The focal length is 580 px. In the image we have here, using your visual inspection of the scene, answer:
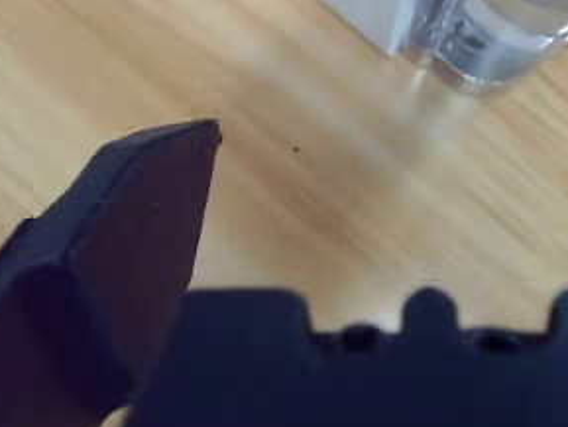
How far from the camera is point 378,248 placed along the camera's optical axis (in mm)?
314

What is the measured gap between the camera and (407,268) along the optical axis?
31.2cm

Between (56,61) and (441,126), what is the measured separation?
20.5cm

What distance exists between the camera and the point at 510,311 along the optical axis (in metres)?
0.306

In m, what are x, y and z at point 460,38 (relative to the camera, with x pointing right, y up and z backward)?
(0.080, 0.081, -0.256)

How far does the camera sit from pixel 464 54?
0.889ft

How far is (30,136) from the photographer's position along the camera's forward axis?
33.2 cm

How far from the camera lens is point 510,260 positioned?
30.7 cm

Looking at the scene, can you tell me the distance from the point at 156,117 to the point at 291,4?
0.310 feet

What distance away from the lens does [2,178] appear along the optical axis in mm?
333

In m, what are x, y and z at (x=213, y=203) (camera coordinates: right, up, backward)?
(-0.036, 0.006, -0.323)

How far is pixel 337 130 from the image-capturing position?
31.9 cm

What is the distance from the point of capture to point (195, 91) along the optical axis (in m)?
0.327

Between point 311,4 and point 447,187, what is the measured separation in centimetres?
12.8

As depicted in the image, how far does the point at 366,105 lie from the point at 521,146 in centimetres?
9.1

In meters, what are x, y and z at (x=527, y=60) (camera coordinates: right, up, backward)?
(0.115, 0.073, -0.259)
